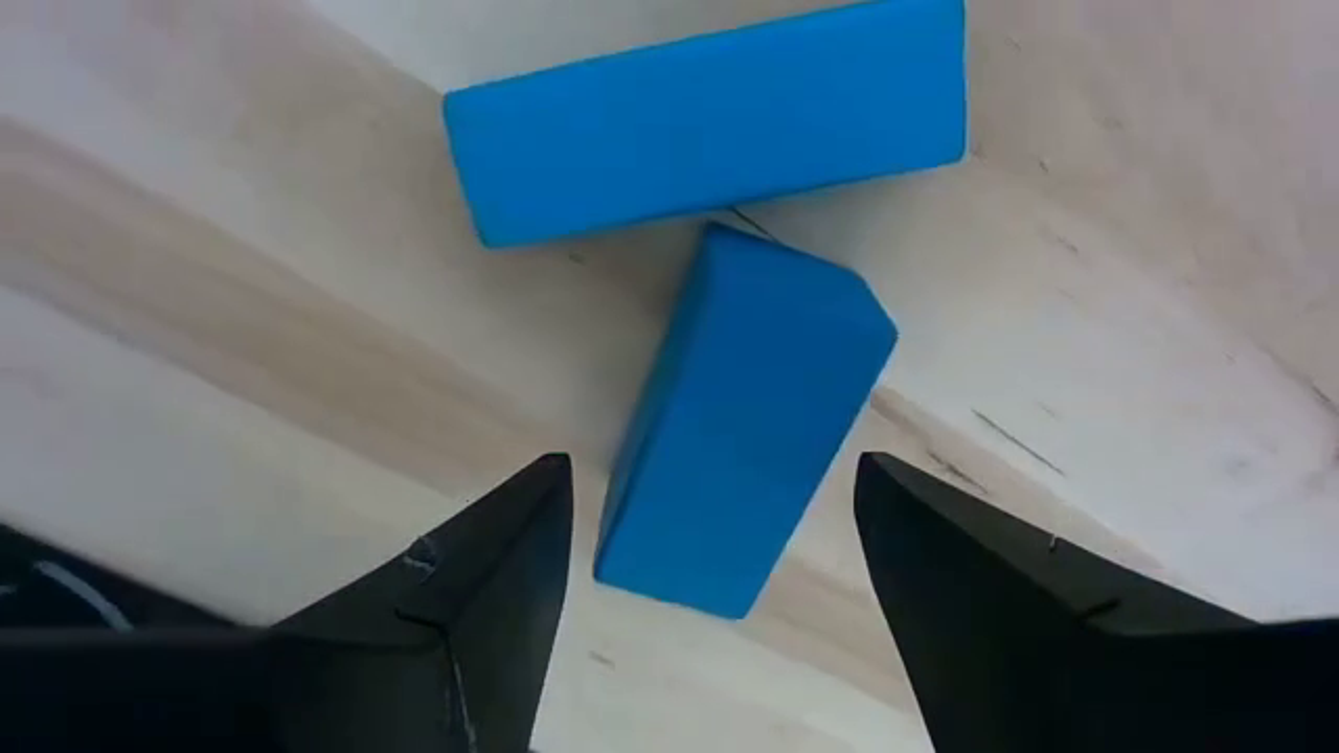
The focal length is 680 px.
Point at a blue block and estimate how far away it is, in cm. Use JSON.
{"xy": [802, 103], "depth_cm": 10.2}
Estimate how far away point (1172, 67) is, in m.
0.110
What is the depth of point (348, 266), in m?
0.133
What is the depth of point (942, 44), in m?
0.098
